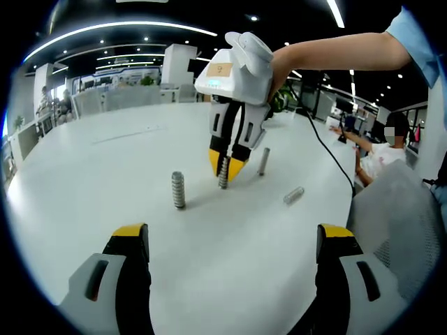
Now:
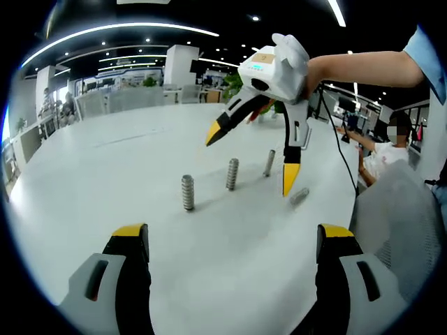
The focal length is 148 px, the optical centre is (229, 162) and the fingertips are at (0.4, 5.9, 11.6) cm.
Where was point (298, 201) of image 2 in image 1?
[292, 200]
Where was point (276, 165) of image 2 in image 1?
[270, 163]
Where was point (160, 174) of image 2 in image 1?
[154, 171]
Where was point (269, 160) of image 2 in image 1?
[264, 158]
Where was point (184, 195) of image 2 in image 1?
[174, 192]
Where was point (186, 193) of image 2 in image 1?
[176, 190]
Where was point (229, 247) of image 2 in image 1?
[222, 246]
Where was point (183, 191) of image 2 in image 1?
[173, 188]
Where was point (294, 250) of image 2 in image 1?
[290, 249]
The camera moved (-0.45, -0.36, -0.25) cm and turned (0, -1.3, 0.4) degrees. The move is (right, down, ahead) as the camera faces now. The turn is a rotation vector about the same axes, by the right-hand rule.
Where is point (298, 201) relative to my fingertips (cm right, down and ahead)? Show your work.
Same point in image 1: (292, 200)
Lens distortion: small
Without the rotation = (292, 200) rotated by (0, 1.3, -0.4) degrees = (296, 200)
Shift in x = 296 - 298 = -2 px, too small to triangulate
Estimated depth ≈ 23.9 cm
Right of the camera ≈ 12.2 cm
Down from the camera ≈ 7.0 cm
Offset = (right, down, depth) - fingertips = (12.2, 7.0, 23.9) - (0.4, 5.9, 11.6) = (11.8, 1.1, 12.3) cm
If I closed now, would that point be between the fingertips? no
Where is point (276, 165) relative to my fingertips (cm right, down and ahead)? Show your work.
Same point in image 1: (270, 163)
Lens distortion: small
Without the rotation = (270, 163) rotated by (0, 1.3, -0.4) degrees = (274, 163)
Shift in x = 274 - 276 = -2 px, too small to triangulate
Estimated depth ≈ 35.6 cm
Right of the camera ≈ 11.6 cm
Down from the camera ≈ 0.6 cm
Offset = (right, down, depth) - fingertips = (11.6, 0.6, 35.6) - (0.4, 5.9, 11.6) = (11.2, -5.3, 24.0) cm
If I closed now, would that point be between the fingertips? no
